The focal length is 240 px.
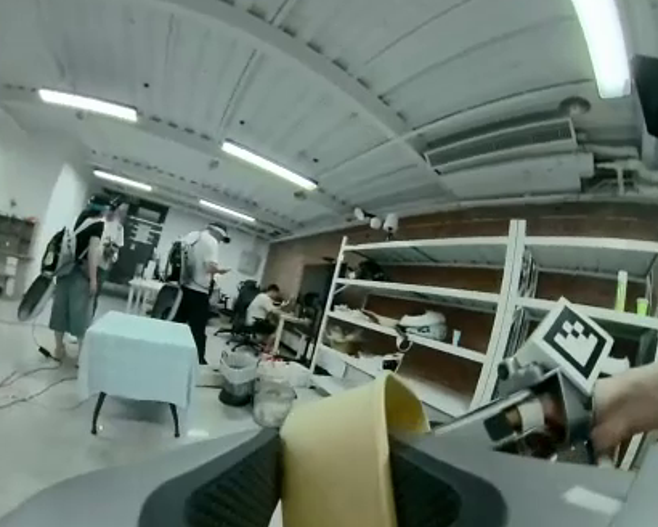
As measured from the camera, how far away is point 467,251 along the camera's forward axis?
208.0 centimetres

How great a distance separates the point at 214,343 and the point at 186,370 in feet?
9.471

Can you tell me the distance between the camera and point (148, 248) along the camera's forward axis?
17.157 feet

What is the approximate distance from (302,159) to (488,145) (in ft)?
7.583

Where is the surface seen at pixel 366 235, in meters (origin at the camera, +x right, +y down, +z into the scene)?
(0.604, -0.459, 3.935)

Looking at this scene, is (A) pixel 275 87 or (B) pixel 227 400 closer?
(B) pixel 227 400

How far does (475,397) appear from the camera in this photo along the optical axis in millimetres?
1342

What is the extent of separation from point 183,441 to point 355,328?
2.189 meters

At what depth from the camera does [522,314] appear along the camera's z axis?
174.3 cm

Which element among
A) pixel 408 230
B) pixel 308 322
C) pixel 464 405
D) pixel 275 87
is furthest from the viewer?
pixel 308 322

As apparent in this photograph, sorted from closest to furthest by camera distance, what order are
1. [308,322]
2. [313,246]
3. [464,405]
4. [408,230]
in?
[464,405], [408,230], [308,322], [313,246]

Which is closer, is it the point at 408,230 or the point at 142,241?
the point at 408,230

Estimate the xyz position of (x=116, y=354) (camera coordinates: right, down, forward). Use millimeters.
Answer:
(-1166, 446, 994)

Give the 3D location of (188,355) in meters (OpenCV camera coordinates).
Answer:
(-0.828, 0.518, 1.224)

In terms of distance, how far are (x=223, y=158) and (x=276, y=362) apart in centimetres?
299.2

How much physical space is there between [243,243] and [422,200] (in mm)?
4206

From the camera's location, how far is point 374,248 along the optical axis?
2745mm

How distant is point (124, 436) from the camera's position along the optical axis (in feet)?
3.169

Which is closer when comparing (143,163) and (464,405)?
(464,405)

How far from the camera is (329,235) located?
477.5 cm

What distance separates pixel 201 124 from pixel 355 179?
2212mm

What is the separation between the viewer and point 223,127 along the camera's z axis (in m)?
2.863

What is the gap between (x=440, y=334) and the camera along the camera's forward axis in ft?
6.558
